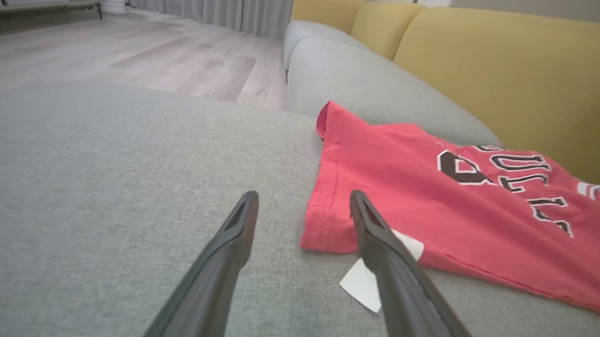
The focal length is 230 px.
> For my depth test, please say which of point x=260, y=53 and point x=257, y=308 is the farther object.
Point x=260, y=53.
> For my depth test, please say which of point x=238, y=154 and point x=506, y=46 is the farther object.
Point x=506, y=46.
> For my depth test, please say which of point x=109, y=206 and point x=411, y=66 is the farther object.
Point x=411, y=66.
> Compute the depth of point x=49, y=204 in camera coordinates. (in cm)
13.7 centimetres.
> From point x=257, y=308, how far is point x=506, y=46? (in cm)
101.5 centimetres.
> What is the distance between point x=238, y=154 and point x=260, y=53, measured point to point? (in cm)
238.7 centimetres.
